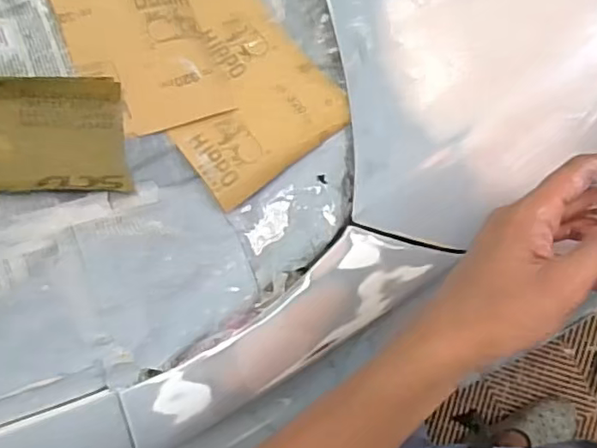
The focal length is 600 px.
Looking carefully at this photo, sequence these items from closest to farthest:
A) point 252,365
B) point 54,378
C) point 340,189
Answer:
1. point 54,378
2. point 252,365
3. point 340,189

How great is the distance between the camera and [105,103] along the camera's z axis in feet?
1.530

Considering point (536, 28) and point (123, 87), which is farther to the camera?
point (536, 28)

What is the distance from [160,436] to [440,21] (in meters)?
0.413

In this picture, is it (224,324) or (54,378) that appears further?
(224,324)

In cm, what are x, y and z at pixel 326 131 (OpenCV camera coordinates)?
(2.3, -7.5, 51.0)

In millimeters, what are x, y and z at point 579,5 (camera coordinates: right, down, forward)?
(251, -192, 564)

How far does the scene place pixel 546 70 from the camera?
1.794 ft

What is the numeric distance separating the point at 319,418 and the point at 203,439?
0.662 feet

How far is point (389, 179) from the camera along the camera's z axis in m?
0.496

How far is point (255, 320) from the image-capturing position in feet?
1.499

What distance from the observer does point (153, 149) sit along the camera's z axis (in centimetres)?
48.0

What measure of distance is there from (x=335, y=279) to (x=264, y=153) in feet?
0.393

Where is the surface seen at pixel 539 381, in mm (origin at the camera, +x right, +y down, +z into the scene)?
(576, 381, 1411)

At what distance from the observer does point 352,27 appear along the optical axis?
20.64 inches

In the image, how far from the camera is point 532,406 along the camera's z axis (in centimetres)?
136.5

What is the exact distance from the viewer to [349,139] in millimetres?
510

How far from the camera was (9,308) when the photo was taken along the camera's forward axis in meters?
0.397

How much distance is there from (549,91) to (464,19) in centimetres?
9.7

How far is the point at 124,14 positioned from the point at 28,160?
146 mm

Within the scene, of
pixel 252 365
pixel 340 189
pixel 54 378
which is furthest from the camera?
pixel 340 189

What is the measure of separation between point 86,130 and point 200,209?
104 millimetres

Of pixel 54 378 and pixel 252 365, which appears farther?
pixel 252 365
